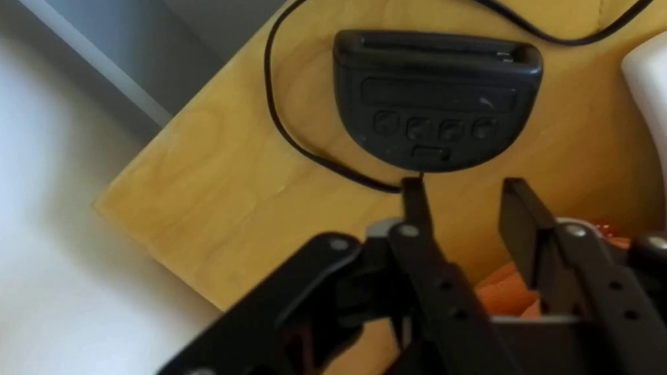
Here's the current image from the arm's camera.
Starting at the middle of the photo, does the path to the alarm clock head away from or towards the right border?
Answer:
towards
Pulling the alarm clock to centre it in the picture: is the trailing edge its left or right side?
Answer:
right
